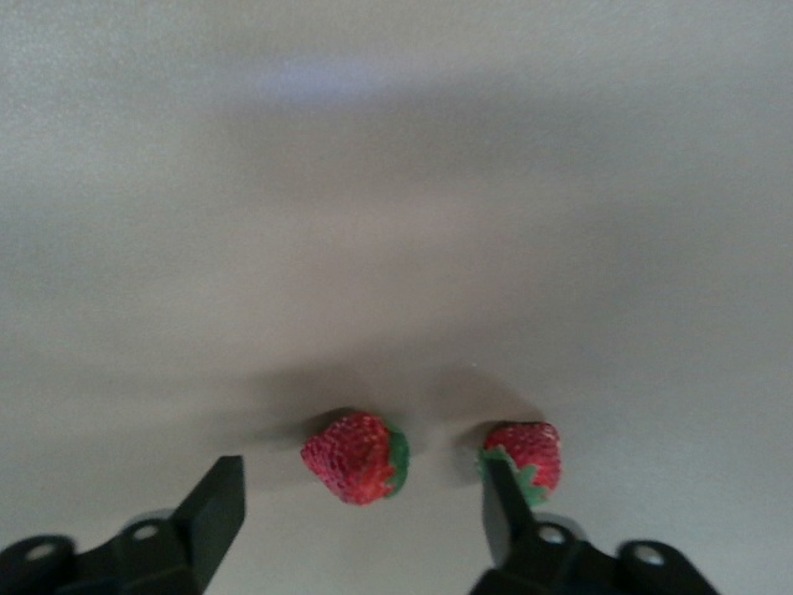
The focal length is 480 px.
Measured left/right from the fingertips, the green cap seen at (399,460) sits 1 cm right.
